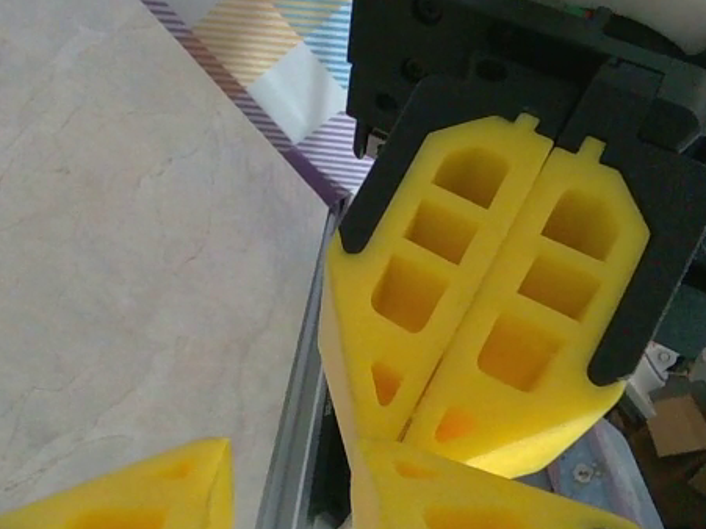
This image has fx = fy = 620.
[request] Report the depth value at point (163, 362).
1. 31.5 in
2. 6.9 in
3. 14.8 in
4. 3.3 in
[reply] 3.
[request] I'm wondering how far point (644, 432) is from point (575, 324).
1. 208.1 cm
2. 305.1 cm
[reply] 2.
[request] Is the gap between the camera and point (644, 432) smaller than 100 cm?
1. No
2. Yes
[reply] 1.
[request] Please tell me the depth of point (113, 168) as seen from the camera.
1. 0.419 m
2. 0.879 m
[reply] 1.
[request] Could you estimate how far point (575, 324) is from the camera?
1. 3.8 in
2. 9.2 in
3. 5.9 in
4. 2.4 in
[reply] 1.
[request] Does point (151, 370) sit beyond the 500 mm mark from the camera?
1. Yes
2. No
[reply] 2.
